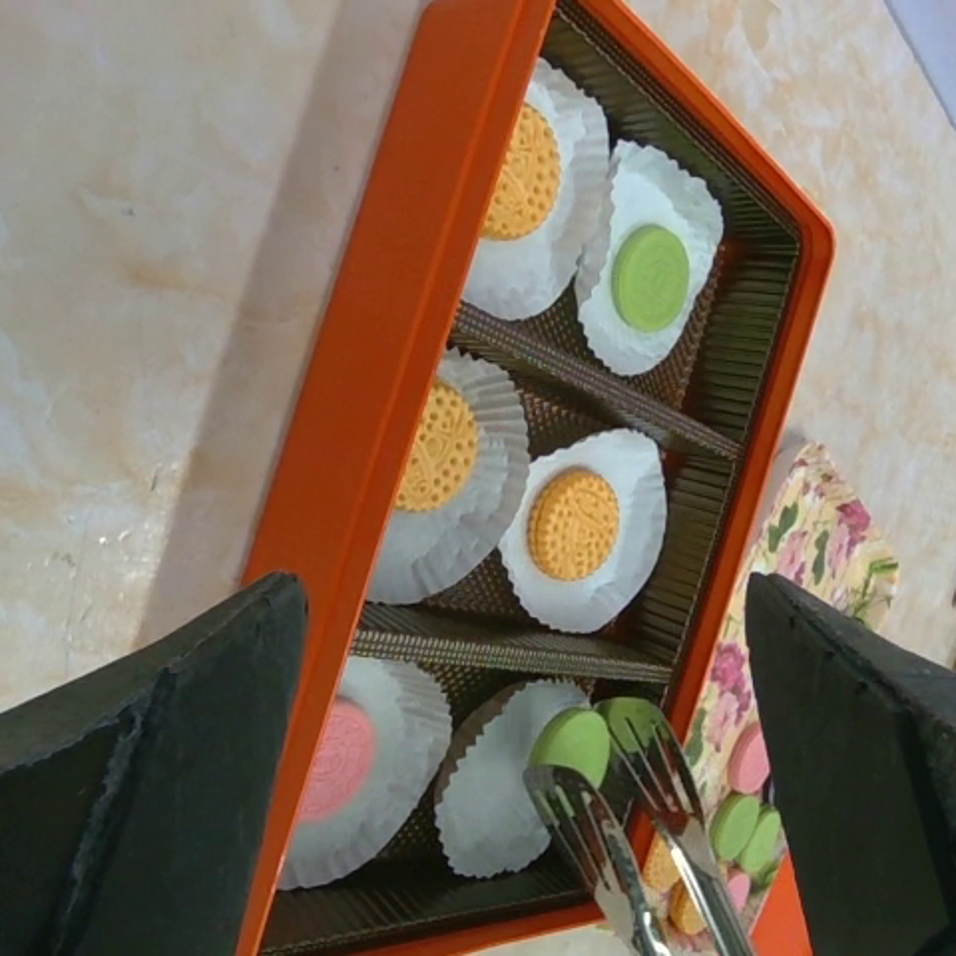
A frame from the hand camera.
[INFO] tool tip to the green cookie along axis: 0.067 m
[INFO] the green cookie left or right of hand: right
